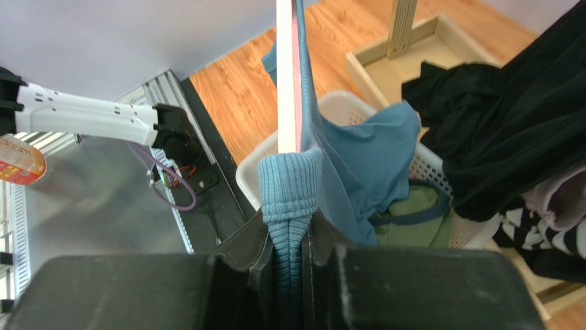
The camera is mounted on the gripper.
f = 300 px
Query: What's the z-distance of the spot at [480, 228] from the camera? (in cm) Roughly is fine.
Result: 40
Query: Estimate the camera's range to the spot at [304, 193]. (in cm) Roughly is fine.
Result: 10
Query: is the camera less than 100 centimeters away from the spot at [50, 17]
Return a boolean.
Result: True
Query: does the spot at [108, 228] sit further than 42 centimeters away from the lens
Return a boolean.
Result: True
